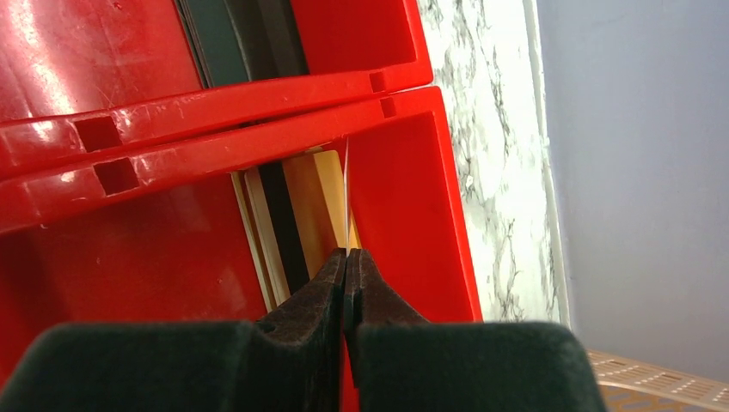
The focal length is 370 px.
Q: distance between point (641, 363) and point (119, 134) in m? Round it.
0.46 m

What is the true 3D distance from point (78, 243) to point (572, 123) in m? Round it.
0.45 m

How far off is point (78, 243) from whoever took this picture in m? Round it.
0.14 m

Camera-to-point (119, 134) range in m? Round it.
0.08 m

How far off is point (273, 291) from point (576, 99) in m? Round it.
0.39 m

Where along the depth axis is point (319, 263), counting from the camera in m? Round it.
0.20 m

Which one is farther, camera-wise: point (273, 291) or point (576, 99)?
point (576, 99)

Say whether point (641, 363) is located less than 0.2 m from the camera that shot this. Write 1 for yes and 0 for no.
0

